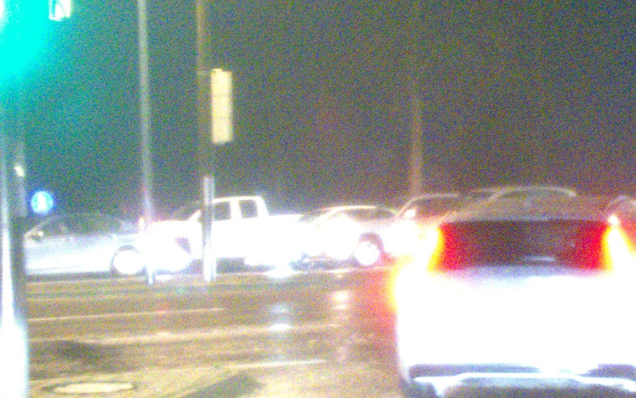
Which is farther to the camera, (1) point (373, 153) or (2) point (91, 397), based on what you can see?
(1) point (373, 153)

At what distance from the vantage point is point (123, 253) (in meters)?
34.6

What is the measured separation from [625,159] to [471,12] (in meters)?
17.4

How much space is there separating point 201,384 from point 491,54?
33177 millimetres

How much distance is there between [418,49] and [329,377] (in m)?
33.3

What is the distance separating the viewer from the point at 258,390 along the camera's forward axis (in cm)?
1242

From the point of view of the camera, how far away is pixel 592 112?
5933 centimetres

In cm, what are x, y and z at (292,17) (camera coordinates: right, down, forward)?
(-92, -641, 5877)

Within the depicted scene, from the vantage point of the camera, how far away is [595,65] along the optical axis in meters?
60.0

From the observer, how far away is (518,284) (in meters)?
10.00

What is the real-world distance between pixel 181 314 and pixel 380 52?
25.1 m

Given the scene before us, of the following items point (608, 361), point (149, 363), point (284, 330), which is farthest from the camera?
point (284, 330)

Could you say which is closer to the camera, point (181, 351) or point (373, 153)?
point (181, 351)

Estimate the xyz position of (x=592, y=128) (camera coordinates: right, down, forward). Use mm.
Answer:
(10235, -2598, 61241)

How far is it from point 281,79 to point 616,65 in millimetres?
12030

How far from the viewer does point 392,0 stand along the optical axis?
4530cm

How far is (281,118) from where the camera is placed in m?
58.6

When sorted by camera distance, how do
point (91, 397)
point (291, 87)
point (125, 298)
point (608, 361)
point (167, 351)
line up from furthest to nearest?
1. point (291, 87)
2. point (125, 298)
3. point (167, 351)
4. point (91, 397)
5. point (608, 361)

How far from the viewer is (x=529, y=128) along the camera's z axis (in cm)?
6163

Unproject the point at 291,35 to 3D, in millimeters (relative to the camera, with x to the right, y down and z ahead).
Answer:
(-950, -5769, 58850)

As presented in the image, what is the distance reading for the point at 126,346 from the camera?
55.8ft

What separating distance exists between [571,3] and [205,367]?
4822cm

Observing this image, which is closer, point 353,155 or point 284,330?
point 284,330
